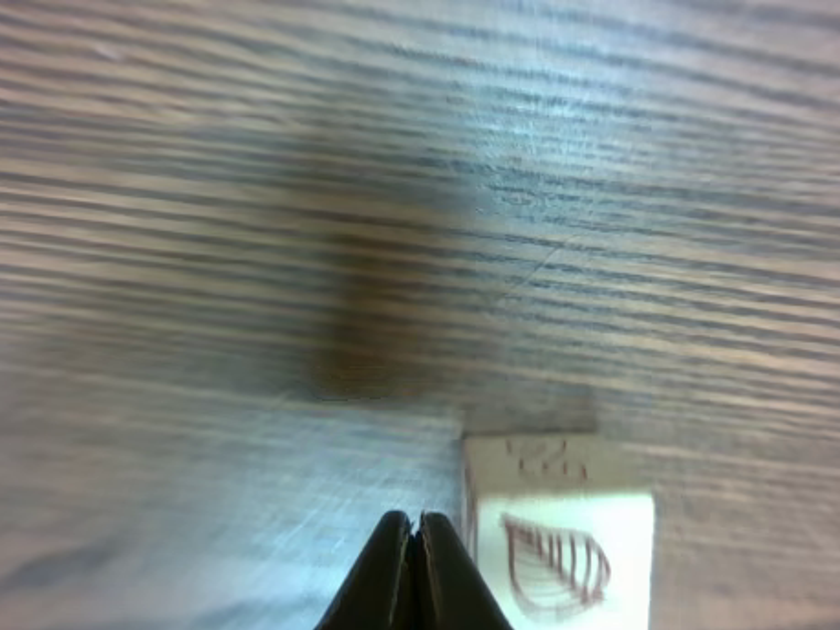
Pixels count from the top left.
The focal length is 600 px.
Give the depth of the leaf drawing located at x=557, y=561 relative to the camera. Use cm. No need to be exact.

10 cm

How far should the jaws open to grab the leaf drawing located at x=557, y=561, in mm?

17 mm

